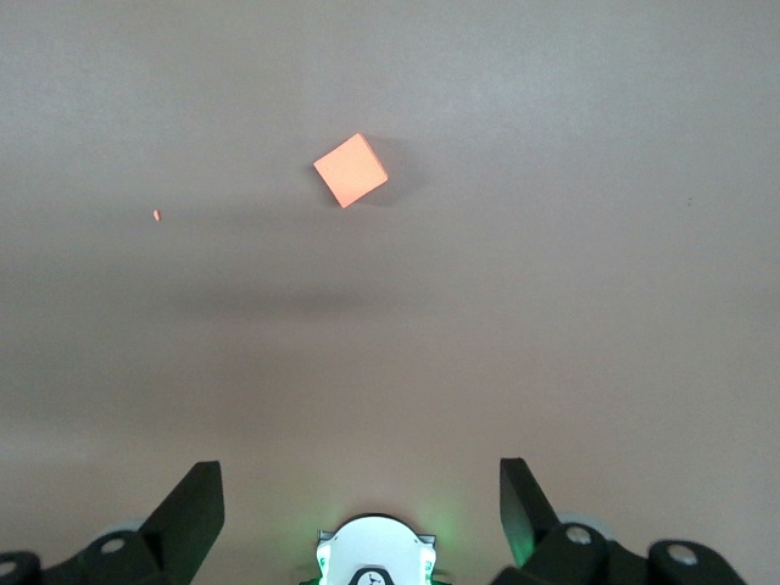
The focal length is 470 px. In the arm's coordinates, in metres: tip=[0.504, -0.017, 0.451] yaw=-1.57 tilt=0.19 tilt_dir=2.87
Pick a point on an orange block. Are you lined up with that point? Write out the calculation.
Orange block: at (350, 170)
Going straight down, the gripper lands at: (399, 235)
Offset right in the picture ≈ -0.053 m
Offset up in the picture ≈ 0.084 m
Picture right, in the arm's axes = (cos(yaw), sin(yaw)) = (cos(-1.57), sin(-1.57)) = (0.001, -1.000)
Picture up, in the arm's axes = (-sin(yaw), cos(yaw)) = (1.000, 0.001)
Move = offset right × picture right + offset up × picture up = -0.053 × (0.001, -1.000) + 0.084 × (1.000, 0.001) = (0.084, 0.053) m
Target = tip + move = (0.504, -0.017) + (0.084, 0.053) = (0.588, 0.036) m
Distance to move = √(0.084² + 0.053²) = 0.099 m
Lined up (within 0.02 m)? 0.099 ≥ 0.02, so no
